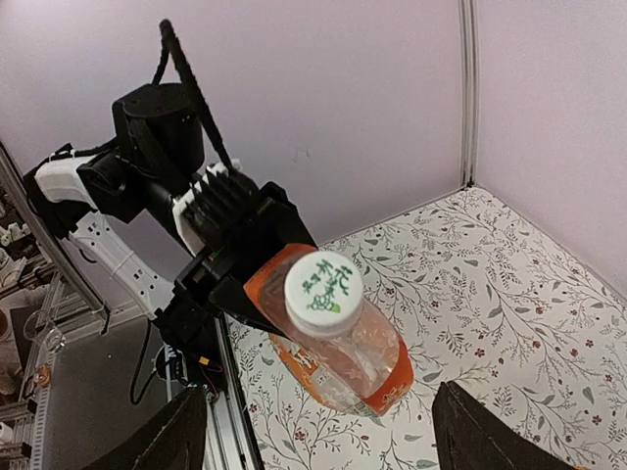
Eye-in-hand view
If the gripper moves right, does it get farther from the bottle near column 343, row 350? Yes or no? no
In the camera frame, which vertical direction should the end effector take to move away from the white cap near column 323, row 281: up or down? down
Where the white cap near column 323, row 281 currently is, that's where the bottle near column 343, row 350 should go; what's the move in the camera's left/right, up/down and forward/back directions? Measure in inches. left: 0.4 inches, then up: 1.4 inches, then back: 1.0 inches
